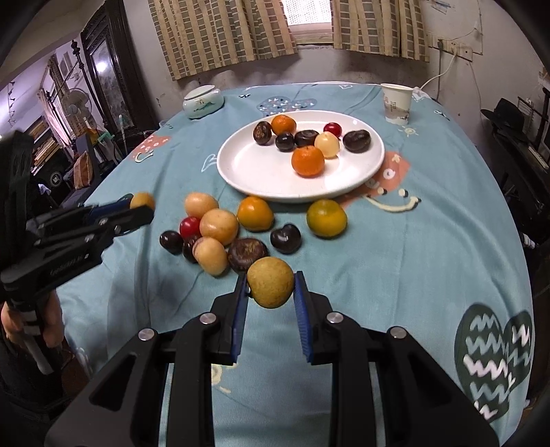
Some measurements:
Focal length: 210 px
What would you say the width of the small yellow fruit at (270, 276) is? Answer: The small yellow fruit at (270, 276): about 2.4 cm.
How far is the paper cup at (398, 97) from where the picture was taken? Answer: Roughly 30.8 cm.
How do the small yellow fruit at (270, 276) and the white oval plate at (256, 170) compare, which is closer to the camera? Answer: the small yellow fruit
